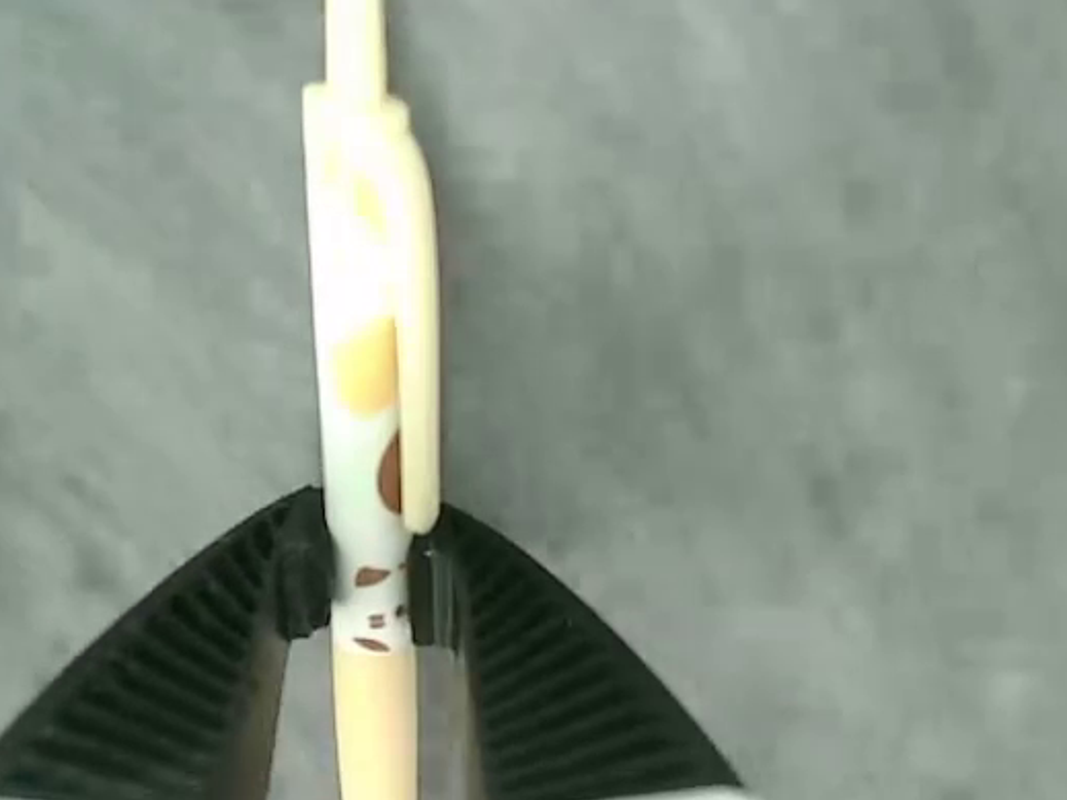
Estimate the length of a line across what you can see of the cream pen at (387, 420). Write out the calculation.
Real size ≈ 1.4 cm
Edges: (322, 424), (439, 418)
Size in pixels = sqrt((439 - 322)^2 + (424 - 418)^2) = 117 px
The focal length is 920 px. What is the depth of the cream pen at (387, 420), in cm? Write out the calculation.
Depth = focal length * real size / size in pixels = 920 * 1.4 / 117 = 11.0 cm
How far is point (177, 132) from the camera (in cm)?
10.2
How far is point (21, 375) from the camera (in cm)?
11.6
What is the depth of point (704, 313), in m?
0.110
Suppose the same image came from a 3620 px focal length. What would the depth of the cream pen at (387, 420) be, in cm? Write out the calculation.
Depth = focal length * real size / size in pixels = 3620 * 1.4 / 117 = 43.3 cm
